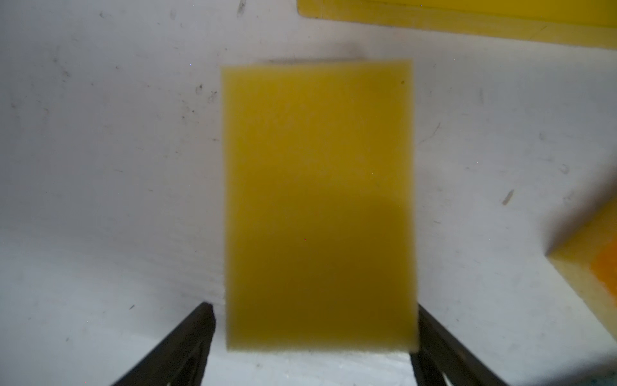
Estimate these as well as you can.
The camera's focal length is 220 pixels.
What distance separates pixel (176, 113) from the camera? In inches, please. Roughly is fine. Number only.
4
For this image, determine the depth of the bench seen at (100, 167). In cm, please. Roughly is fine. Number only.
11
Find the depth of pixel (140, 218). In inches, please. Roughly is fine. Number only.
4
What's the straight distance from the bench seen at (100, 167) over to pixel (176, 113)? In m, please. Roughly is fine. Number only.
0.05
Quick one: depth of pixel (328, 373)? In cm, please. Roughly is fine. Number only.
11
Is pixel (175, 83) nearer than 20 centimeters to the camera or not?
yes
